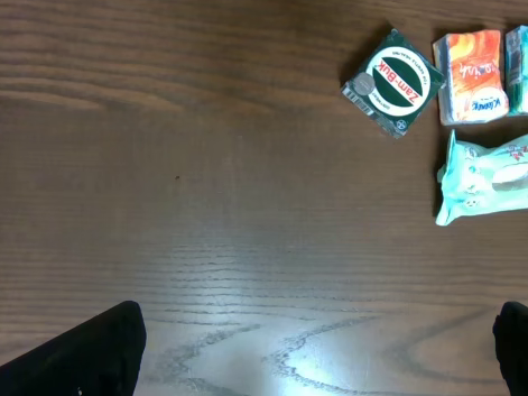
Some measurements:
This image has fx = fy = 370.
Q1. How wide do my fingers need to spread to hold the green ointment box?
A1. 6 cm

Q2. How far does the camera sit from the green ointment box?
A2. 30 cm

Q3. Quick one: depth of the orange pack?
A3. 30 cm

